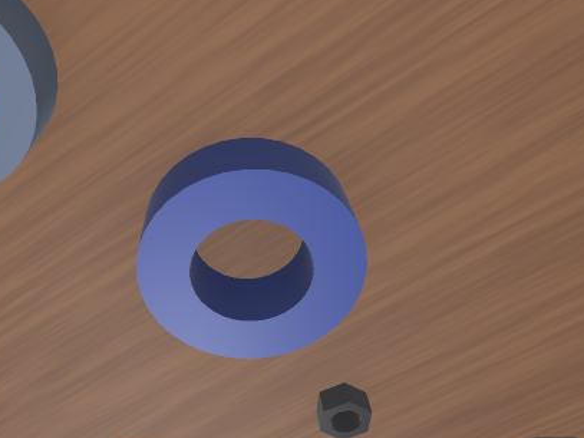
is the point at (7, 79) further away than 0.3 meters from cam
Return a boolean.
Answer: False
Between the nut at (345, 420) and the point at (406, 79), what's the distance? Use meters.
Answer: They're about 0.118 meters apart.
Between the point at (93, 201) and the point at (416, 223), what's the distance? Use meters.
Answer: 0.091 meters
The point at (7, 79) from the point at (170, 260), distance? Use meters.
Answer: They're about 0.057 meters apart.
Who's closer to the camera, the point at (182, 92) or the nut at (345, 420)?
Answer: The point at (182, 92) is the nearer one.
